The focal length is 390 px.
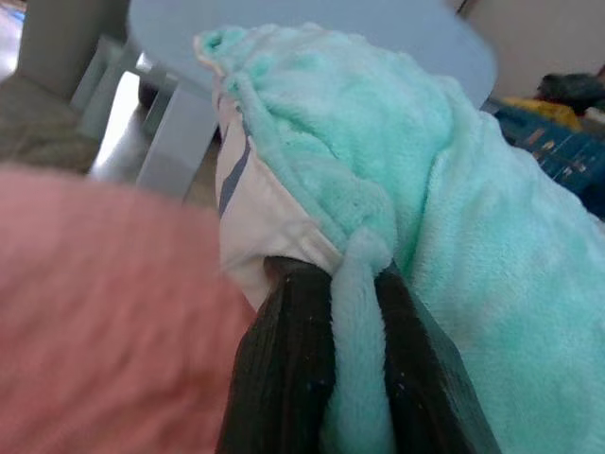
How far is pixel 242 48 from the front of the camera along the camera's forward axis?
0.487 feet

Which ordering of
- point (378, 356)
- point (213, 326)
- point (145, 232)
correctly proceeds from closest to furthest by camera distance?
point (378, 356)
point (213, 326)
point (145, 232)

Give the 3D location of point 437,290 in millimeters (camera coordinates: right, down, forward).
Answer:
(35, 17, 103)

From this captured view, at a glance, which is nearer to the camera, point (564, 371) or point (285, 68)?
point (564, 371)

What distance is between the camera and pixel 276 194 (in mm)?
93

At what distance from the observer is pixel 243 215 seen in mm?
100

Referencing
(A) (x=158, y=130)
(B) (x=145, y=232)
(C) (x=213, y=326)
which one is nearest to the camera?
(C) (x=213, y=326)

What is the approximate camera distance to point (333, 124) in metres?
0.115

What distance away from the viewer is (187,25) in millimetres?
326

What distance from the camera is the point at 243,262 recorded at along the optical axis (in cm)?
10.0

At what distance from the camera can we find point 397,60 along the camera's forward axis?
0.148 metres

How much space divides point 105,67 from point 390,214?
129.6 cm

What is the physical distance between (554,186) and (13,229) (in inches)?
10.62

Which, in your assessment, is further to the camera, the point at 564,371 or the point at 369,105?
the point at 369,105

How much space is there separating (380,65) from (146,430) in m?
0.179

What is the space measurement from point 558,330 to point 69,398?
18.5 cm

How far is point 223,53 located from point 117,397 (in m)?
0.157

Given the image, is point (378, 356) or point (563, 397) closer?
point (378, 356)

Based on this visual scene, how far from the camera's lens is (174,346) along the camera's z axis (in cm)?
20.2

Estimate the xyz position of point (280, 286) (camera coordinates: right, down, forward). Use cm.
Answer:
(-0.5, 1.1, 7.5)

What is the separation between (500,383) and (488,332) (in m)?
0.012

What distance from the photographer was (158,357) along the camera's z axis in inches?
7.67

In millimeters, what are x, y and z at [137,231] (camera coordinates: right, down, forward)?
(-118, 2, 266)
